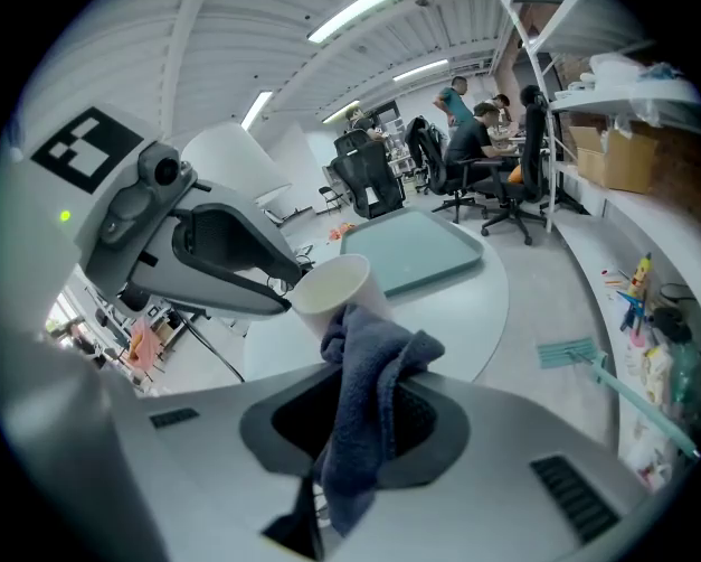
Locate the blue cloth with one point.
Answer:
[378, 353]

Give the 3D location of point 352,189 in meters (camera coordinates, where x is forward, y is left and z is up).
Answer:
(1.530, -0.018, 0.891)

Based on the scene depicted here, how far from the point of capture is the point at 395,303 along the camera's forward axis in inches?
8.68

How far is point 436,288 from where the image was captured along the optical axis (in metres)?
0.21

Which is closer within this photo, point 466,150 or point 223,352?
point 466,150

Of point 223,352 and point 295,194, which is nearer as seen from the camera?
point 223,352

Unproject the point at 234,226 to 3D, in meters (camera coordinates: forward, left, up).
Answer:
(0.107, 0.085, 0.040)

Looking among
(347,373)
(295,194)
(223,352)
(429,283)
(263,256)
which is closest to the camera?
(347,373)

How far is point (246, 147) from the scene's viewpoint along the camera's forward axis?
222 mm

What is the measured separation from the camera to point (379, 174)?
137.2cm

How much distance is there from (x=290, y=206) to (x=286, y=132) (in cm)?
216.1

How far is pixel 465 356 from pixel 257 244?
0.20 metres

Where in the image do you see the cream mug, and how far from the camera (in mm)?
(333,291), 182 mm

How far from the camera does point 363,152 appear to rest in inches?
48.03

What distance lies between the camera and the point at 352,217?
3138mm

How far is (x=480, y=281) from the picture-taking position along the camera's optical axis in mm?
181

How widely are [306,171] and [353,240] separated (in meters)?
4.81

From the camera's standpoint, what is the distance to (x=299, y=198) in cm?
470.9

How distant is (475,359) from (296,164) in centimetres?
534.7
